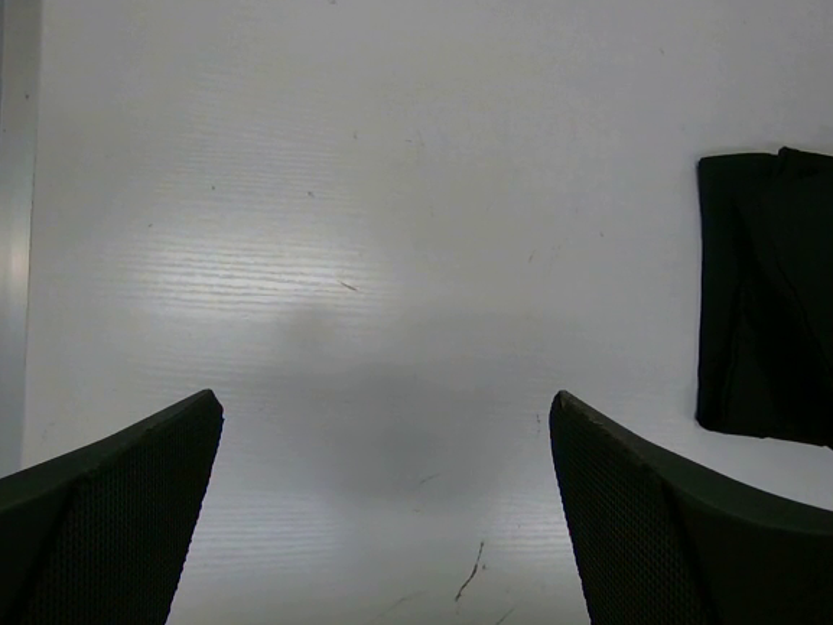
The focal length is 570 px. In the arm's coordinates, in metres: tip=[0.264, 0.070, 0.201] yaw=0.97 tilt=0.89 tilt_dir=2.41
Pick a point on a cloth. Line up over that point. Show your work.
Cloth: pixel (784, 215)
Going straight down, the gripper lands at: (343, 364)
Offset right in the picture ≈ 0.281 m
Offset up in the picture ≈ 0.096 m
Picture right, in the arm's axes = (cos(yaw), sin(yaw)) = (cos(0.97), sin(0.97)) = (0.565, 0.825)
Picture up, in the arm's axes = (-sin(yaw), cos(yaw)) = (-0.825, 0.565)
Move = offset right × picture right + offset up × picture up = 0.281 × (0.565, 0.825) + 0.096 × (-0.825, 0.565) = (0.080, 0.286) m
New position = tip + move = (0.264, 0.070) + (0.080, 0.286) = (0.344, 0.356) m
Length of the move = √(0.080² + 0.286²) = 0.297 m
Already lined up (within 0.02 m)? 0.297 ≥ 0.02, so no
